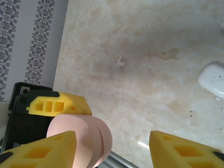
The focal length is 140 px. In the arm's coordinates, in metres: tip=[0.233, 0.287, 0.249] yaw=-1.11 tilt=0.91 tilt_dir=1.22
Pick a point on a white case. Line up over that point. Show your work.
White case: at (213, 78)
Where the gripper would land: (192, 118)
Error right in the picture ≈ 0.043 m
Error up in the picture ≈ 0.069 m
Picture right, in the arm's axes = (cos(yaw), sin(yaw)) = (cos(-1.11), sin(-1.11)) = (0.445, -0.896)
Picture up, in the arm's axes = (-sin(yaw), cos(yaw)) = (0.896, 0.445)
Move = error right × picture right + error up × picture up = 0.043 × (0.445, -0.896) + 0.069 × (0.896, 0.445) = (0.081, -0.008) m
New position = tip + move = (0.233, 0.287) + (0.081, -0.008) = (0.314, 0.279) m
Length of the move = √(0.081² + (-0.008)²) = 0.081 m
Lined up before the move (within 0.02 m)? 0.081 ≥ 0.02, so no
